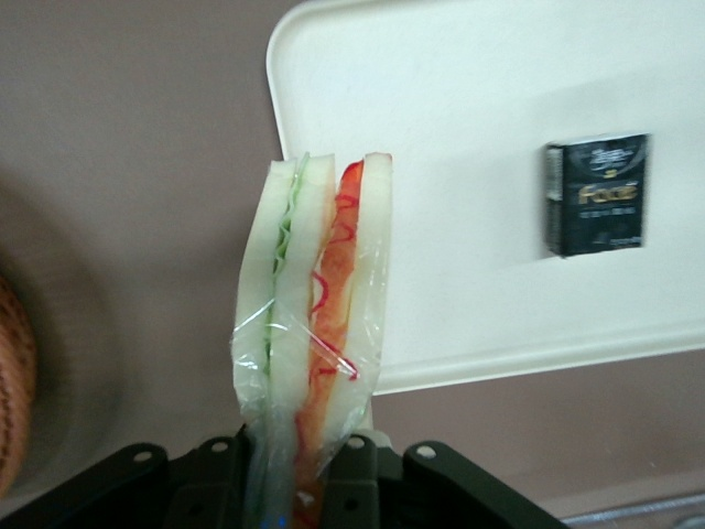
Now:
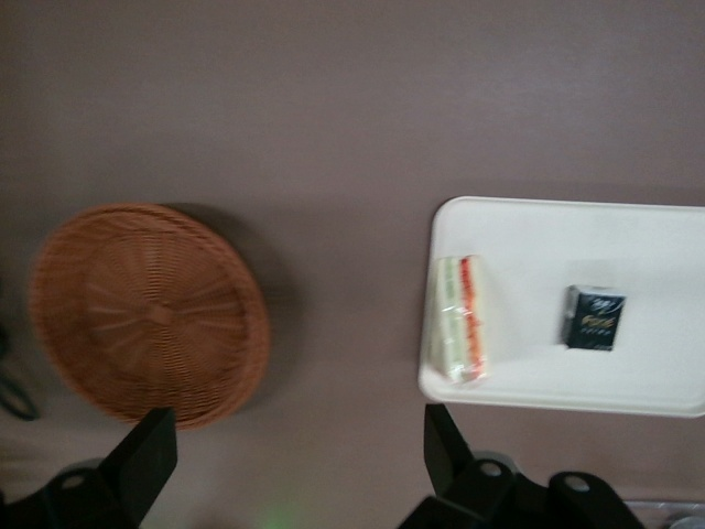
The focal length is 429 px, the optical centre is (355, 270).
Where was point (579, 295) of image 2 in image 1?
[564, 152]
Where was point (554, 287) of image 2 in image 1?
[517, 151]
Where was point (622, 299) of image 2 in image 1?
[644, 140]
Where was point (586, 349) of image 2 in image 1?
[596, 253]
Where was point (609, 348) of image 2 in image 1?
[637, 241]
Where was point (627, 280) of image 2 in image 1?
[645, 111]
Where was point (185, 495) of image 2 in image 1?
out of view
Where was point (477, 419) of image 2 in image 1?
[442, 411]
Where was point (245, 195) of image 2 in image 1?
out of view
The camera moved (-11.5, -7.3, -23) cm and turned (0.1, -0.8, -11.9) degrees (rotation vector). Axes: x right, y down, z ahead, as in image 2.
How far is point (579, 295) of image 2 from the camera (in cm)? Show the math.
Match in image 1: (564, 152)
Lens distortion: small
Corrected for the turn = (564, 152) rotated by (-0.1, 0.8, 11.9) degrees = (591, 199)
Shift in y = 199 − 295 = -96 px
Pixels from centre = 199 − 270 = -71 px
Depth = (focal length × move down − pixels from centre × move ahead) ÷ shift = (429 × (-7.3) − (-71) × (-23)) ÷ (-96) = (-3131.7 − 1633) ÷ (-96) = -4764.7 ÷ (-96) = 49.6 cm
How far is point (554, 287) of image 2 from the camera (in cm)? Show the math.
Match in image 1: (517, 151)
Lens distortion: small
Corrected for the turn = (517, 151) rotated by (-0.1, 0.8, 11.9) degrees = (545, 188)
Shift in y = 188 − 287 = -99 px
Pixels from centre = 188 − 270 = -82 px
Depth = (focal length × move down − pixels from centre × move ahead) ÷ shift = (429 × (-7.3) − (-82) × (-23)) ÷ (-99) = (-3131.7 − 1886) ÷ (-99) = -5017.7 ÷ (-99) = 50.7 cm
